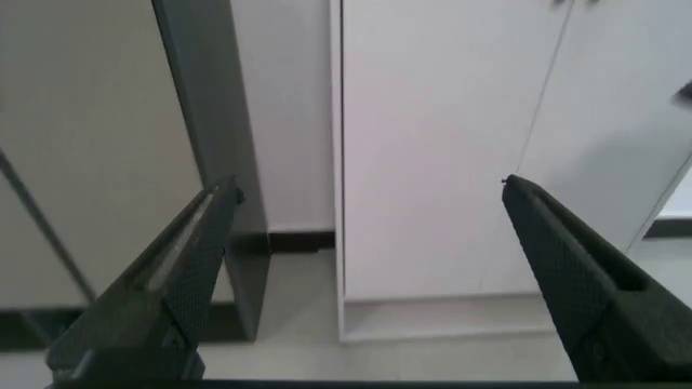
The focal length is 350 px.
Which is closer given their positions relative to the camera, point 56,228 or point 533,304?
point 56,228

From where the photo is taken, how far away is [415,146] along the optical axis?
432 mm

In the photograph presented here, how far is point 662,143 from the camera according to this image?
455 millimetres

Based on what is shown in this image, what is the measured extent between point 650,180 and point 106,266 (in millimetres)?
806

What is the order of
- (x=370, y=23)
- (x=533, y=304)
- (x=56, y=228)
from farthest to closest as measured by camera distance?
(x=533, y=304)
(x=56, y=228)
(x=370, y=23)

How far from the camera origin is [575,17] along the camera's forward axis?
35.6 centimetres

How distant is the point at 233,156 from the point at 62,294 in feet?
1.16

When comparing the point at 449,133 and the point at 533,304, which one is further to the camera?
the point at 533,304

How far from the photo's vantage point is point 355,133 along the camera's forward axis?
16.51 inches

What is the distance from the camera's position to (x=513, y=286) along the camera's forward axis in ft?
2.02

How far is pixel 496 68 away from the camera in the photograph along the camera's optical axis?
382mm

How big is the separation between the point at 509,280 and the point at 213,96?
55.6 cm

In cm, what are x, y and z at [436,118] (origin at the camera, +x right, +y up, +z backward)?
(10.5, 9.6, -41.3)

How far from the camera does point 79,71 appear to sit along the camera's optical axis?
0.37 meters

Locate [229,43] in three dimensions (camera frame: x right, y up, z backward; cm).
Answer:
(-18.8, 25.1, -56.0)

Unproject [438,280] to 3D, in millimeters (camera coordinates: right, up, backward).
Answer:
(152, -133, -581)

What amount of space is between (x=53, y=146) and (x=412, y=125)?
431 millimetres

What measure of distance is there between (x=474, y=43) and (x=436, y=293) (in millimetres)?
400

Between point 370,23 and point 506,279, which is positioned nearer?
point 370,23

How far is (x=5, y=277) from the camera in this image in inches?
20.80

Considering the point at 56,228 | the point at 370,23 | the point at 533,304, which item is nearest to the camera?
the point at 370,23

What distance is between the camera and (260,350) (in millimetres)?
674

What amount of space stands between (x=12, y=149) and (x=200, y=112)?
226mm
